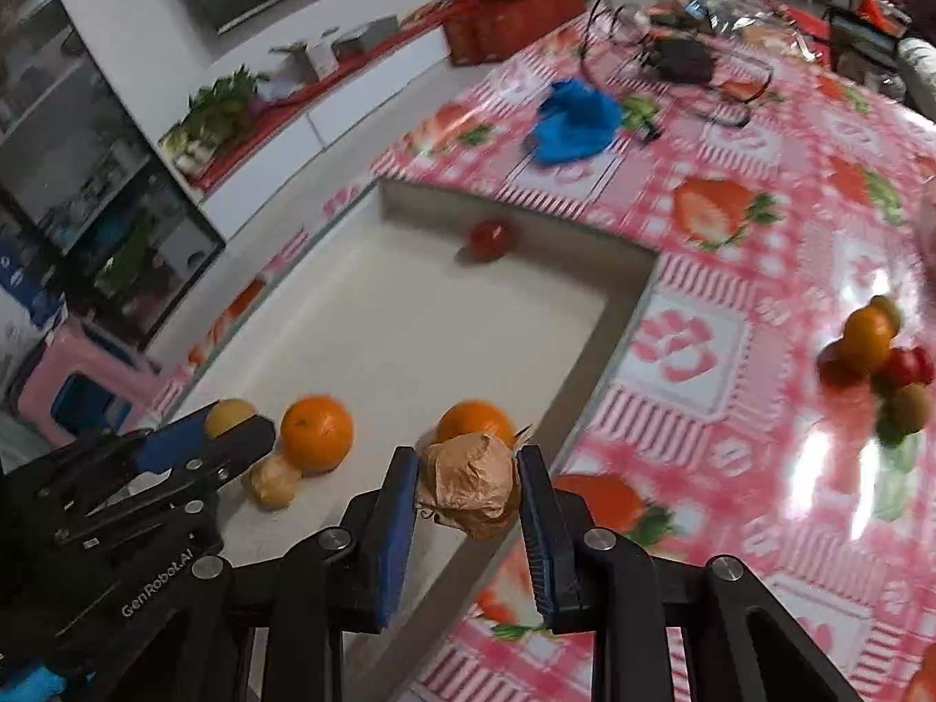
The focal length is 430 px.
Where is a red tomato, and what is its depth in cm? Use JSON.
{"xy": [491, 240], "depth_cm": 25.0}
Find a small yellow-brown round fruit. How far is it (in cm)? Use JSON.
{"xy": [227, 414], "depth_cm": 16.9}
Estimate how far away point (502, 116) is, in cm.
37.1
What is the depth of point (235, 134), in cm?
130.4
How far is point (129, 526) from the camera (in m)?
0.098
